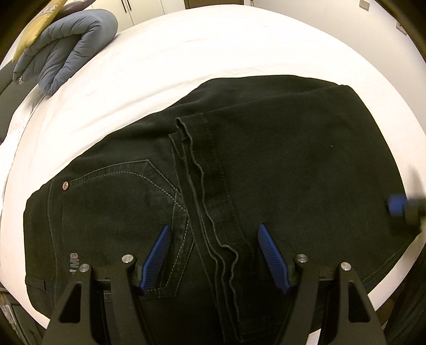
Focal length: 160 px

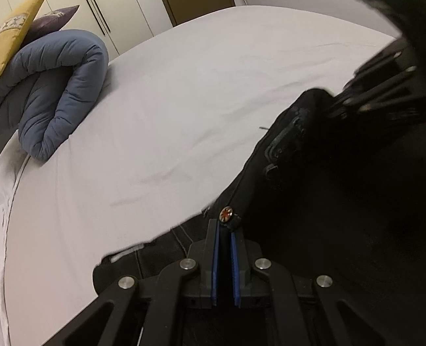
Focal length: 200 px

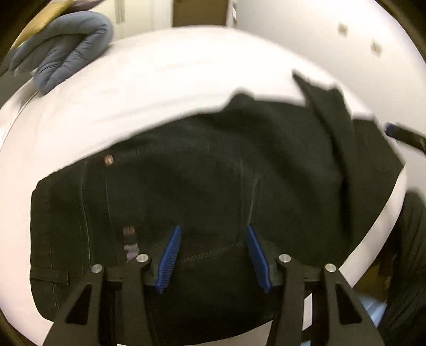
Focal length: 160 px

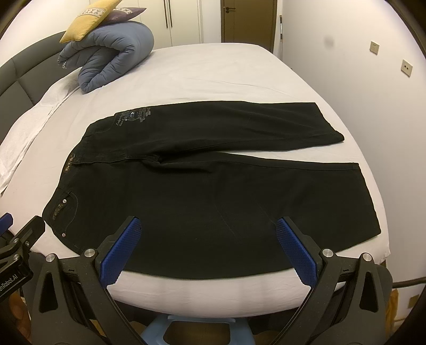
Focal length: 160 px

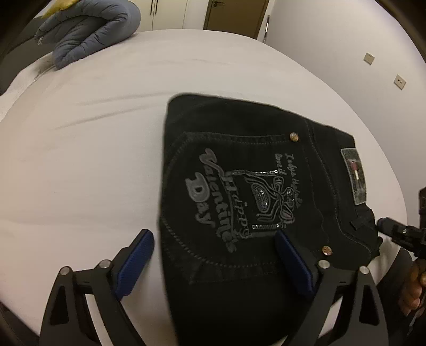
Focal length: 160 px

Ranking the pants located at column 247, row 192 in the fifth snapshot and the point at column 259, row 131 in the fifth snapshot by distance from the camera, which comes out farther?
The point at column 259, row 131 in the fifth snapshot.
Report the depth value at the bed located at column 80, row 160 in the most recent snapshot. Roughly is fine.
5 in.
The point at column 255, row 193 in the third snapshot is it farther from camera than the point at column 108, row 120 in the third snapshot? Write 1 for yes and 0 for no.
0
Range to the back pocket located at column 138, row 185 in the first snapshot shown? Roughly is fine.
5 in.
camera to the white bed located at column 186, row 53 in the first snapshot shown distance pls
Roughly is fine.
9 in.
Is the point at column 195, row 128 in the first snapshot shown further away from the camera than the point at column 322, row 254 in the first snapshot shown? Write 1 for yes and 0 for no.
1
